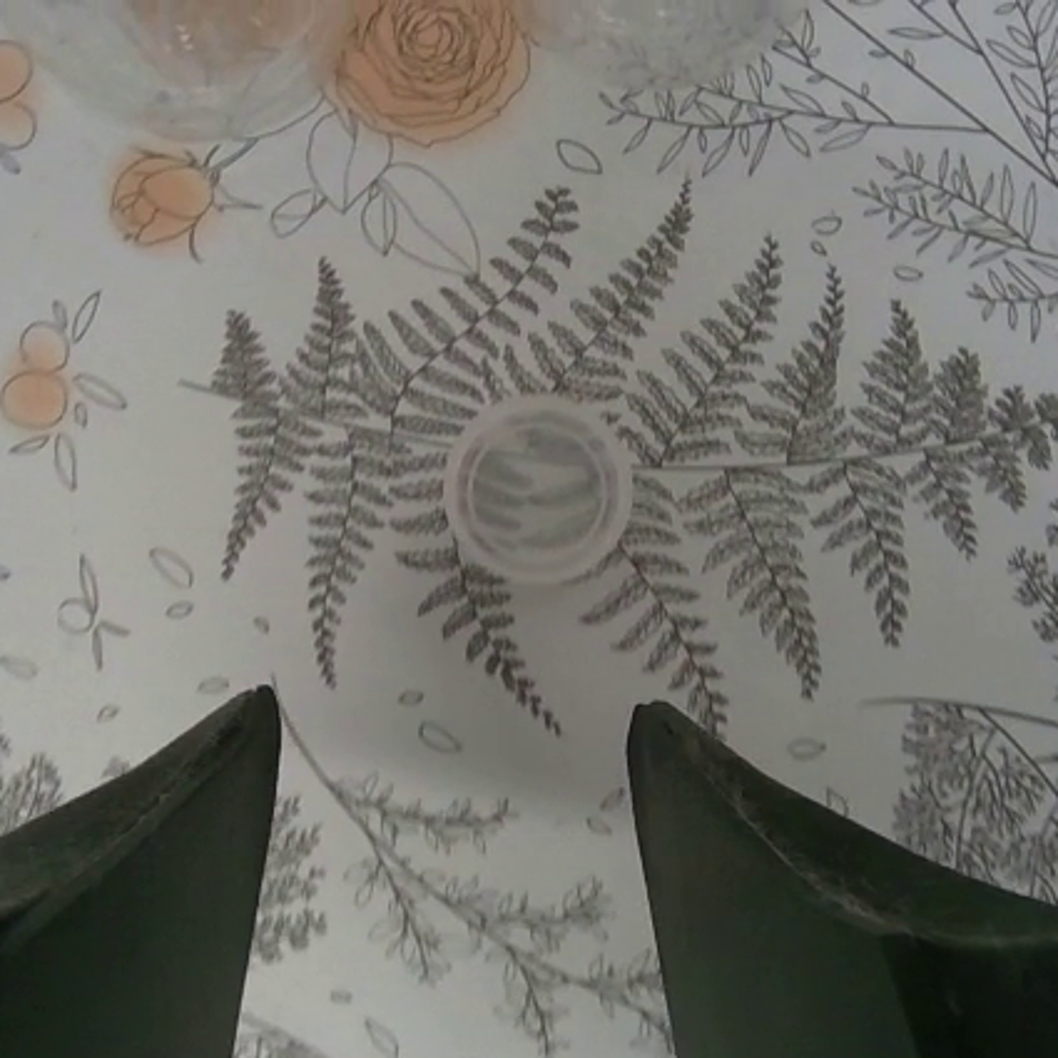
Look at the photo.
Tell me how wide the tiny round white plastic cap is. I need it in metres.
0.034 metres
I'd like the distance from the camera to the tiny round white plastic cap. I need it in metres.
0.180 metres
